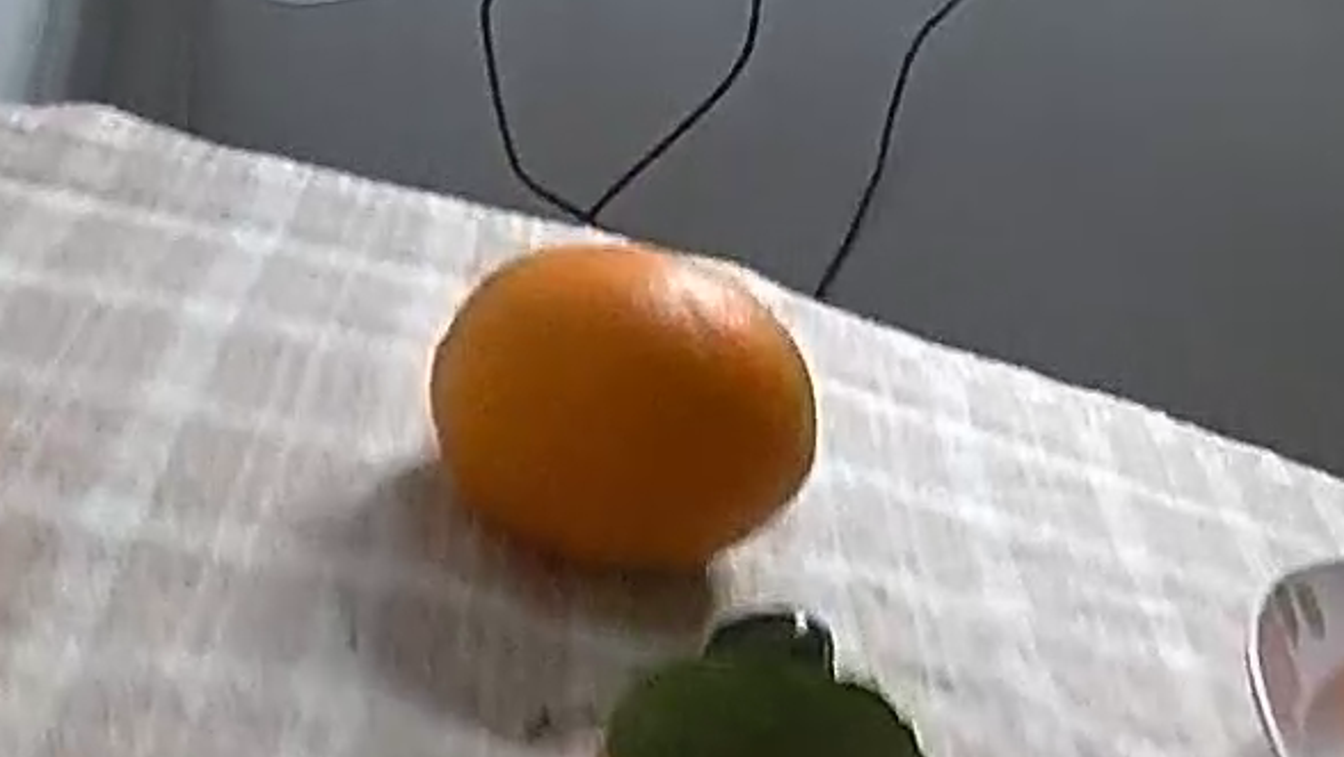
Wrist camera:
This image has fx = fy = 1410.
> Which is the smaller object in reality, the large orange at (622, 412) or the leaf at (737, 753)?
the leaf
> The large orange at (622, 412) doesn't move. Which direction in the frame, up or down, does the leaf have to travel to reach it?
up
